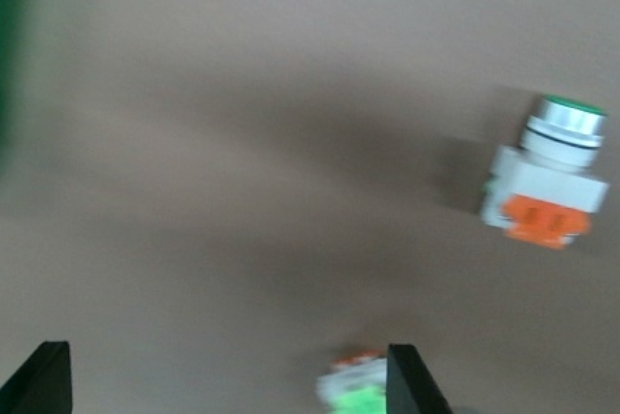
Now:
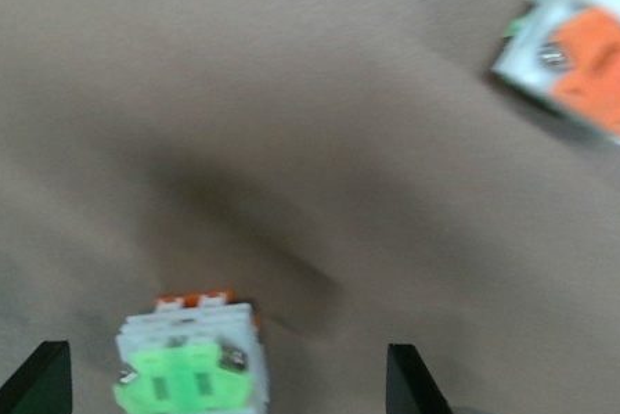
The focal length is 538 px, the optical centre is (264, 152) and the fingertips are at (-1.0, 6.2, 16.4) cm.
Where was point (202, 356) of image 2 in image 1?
[370, 392]
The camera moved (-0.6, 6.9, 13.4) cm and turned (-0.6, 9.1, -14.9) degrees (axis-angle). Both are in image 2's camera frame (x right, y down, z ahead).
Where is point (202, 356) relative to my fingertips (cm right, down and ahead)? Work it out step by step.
Match in image 1: (370, 392)
Lens distortion: small
With the camera's turn undone = (370, 392) rotated by (0.6, -9.1, 14.9) degrees = (221, 391)
Parallax in y = 391 - 356 = 35 px
Pixels from centre = 391 - 152 = 239 px
Depth = (focal length × move down - pixels from centre × move ahead) / parallax = (538 × 6.9 - 239 × 13.4) / 35 = (3712.2 - 3202.6) / 35 = 509.6 / 35 = 14.6 cm
Right of the camera = (x - centre x) × depth / focal length = (202 - 264) × 14.6 / 538 = -1.7 cm
Down from the camera = (y - centre y) × depth / focal length = (356 - 152) × 14.6 / 538 = 5.5 cm
From the fingertips = (right, down, depth) - fingertips = (-1.7, 5.5, 14.6) - (-1.0, 6.2, 16.4) = (-0.7, -0.7, -1.8) cm
If I closed now, would that point be between the fingertips? yes
